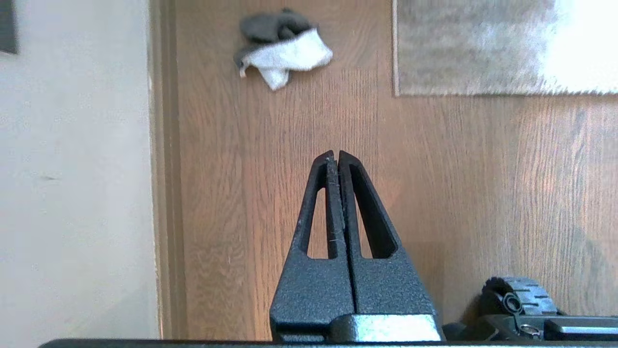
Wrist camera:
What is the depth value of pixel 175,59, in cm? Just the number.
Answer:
57.8
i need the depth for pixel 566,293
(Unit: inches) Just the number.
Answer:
23.6
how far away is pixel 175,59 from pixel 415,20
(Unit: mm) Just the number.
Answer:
443
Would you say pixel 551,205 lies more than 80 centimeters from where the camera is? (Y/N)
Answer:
N
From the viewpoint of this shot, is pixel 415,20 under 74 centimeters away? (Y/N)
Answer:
Y
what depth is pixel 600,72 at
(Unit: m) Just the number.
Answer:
0.561
